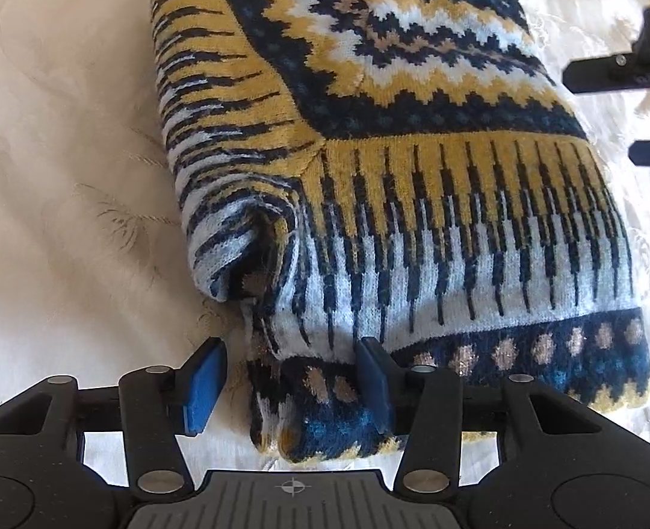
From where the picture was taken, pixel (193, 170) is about 140mm away.
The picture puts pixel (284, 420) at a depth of 139mm.
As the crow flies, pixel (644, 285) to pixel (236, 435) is 275mm.
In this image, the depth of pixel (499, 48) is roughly 208mm.
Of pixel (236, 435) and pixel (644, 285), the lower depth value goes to pixel (236, 435).
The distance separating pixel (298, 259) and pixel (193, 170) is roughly 45mm.
